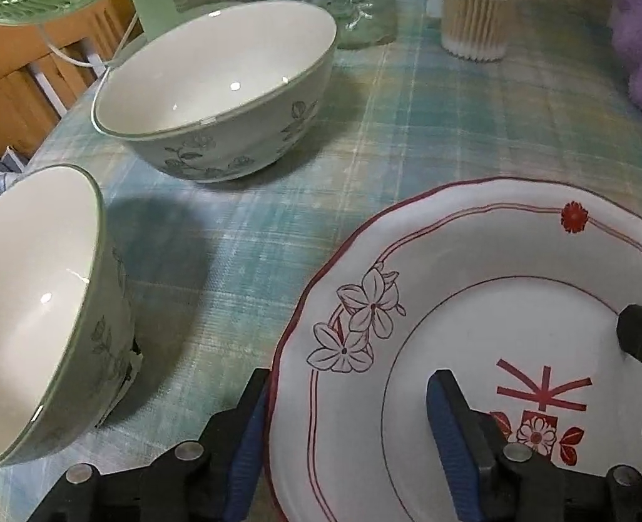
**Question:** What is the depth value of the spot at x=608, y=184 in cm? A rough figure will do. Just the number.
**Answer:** 17

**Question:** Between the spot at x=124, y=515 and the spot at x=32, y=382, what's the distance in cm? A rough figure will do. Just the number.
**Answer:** 12

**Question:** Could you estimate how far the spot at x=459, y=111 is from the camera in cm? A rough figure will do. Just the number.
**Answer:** 21

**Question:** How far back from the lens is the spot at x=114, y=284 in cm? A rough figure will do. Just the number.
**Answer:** 11

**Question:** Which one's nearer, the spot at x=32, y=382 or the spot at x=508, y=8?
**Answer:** spot at x=32, y=382

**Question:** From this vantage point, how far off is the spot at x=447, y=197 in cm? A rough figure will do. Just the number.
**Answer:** 13

